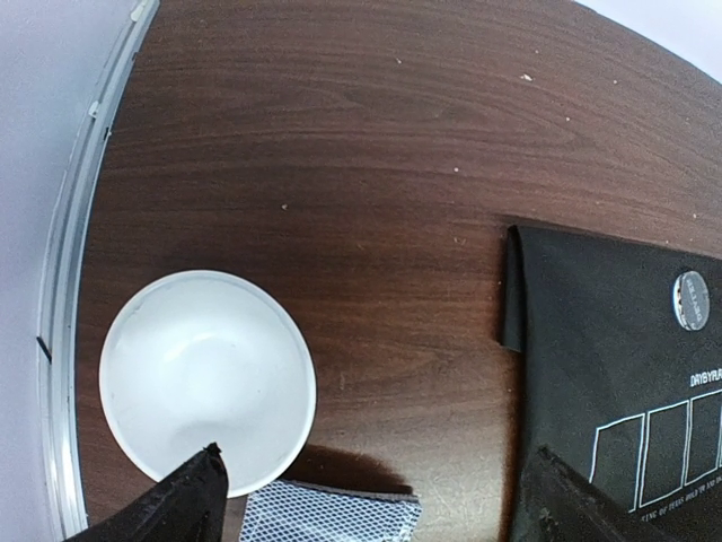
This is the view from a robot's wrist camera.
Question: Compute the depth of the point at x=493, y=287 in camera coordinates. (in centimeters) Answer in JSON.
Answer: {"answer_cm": 26.2}

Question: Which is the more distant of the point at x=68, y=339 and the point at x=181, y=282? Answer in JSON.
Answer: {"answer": "point at x=68, y=339"}

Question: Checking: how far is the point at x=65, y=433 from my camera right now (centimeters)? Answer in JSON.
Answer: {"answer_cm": 19.7}

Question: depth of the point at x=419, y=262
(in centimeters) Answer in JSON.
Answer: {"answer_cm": 25.6}

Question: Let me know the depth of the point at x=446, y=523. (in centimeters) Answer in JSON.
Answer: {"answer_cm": 22.9}

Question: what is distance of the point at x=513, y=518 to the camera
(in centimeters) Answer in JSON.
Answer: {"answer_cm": 23.5}

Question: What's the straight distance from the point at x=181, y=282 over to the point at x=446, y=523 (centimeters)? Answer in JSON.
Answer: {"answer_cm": 23.3}

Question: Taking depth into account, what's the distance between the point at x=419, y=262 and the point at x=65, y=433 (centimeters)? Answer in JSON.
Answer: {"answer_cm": 28.7}

